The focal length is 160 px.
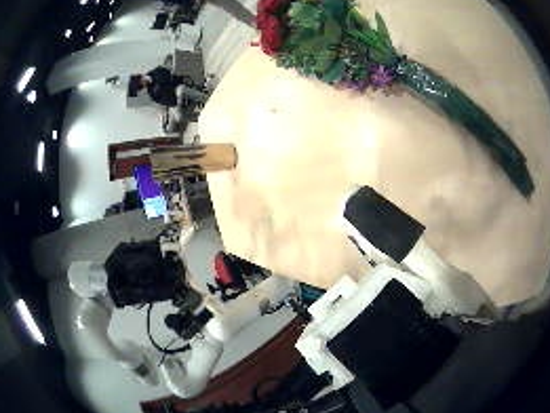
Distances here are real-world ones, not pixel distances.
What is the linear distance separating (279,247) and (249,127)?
389 millimetres

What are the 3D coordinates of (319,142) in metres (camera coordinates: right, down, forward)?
(0.090, -0.132, 0.308)

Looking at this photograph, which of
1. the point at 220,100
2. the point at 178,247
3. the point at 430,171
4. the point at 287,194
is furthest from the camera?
the point at 220,100

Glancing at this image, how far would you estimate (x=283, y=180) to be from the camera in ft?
1.36

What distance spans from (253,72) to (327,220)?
0.48 m

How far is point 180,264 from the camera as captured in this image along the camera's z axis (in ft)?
0.92

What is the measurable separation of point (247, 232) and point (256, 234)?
5.8 cm

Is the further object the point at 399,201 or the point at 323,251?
the point at 323,251

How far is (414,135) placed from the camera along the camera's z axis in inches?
6.93

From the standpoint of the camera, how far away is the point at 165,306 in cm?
178.7

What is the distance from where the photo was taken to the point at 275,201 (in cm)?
46.1

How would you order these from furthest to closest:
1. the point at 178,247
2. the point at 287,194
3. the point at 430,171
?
1. the point at 287,194
2. the point at 178,247
3. the point at 430,171

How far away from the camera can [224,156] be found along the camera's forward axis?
537 mm

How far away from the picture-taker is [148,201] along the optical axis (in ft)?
6.37

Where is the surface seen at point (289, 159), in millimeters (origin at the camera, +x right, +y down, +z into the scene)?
(35, -115, 381)

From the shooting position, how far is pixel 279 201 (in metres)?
0.45

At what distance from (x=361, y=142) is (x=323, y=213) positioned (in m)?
0.17

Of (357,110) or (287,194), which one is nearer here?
(357,110)

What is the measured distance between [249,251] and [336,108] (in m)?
0.59

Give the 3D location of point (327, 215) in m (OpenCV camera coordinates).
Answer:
(0.114, 0.022, 0.341)

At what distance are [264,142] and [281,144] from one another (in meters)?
0.07

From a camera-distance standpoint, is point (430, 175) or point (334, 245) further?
point (334, 245)

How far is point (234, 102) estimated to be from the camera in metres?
0.50
